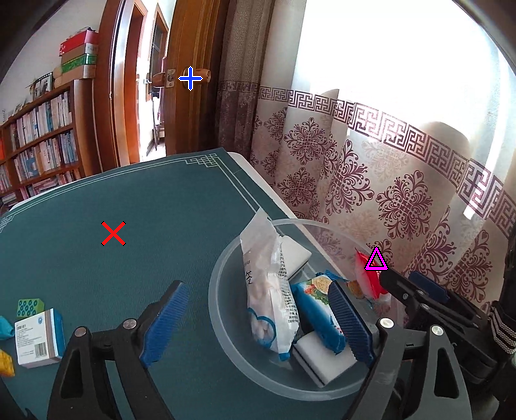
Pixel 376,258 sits 24 cm from the camera.
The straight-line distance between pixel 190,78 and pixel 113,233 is 48 cm.
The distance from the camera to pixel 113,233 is 25 cm.
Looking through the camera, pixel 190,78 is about 44 cm away.
